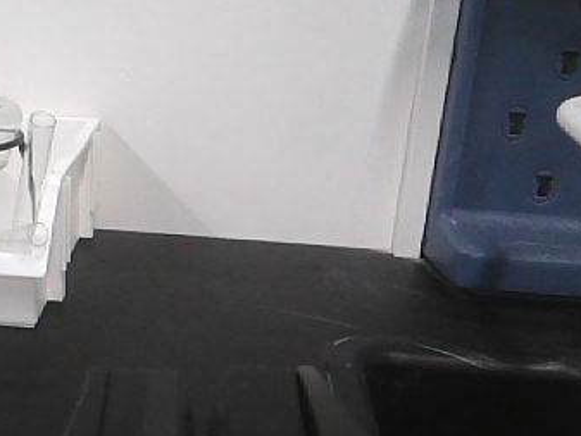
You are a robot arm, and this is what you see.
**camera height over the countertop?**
The camera is at 32.5 cm.

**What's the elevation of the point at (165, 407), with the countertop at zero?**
It's 26.6 cm up.

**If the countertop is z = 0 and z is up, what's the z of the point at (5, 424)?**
Its height is 0.0 cm.

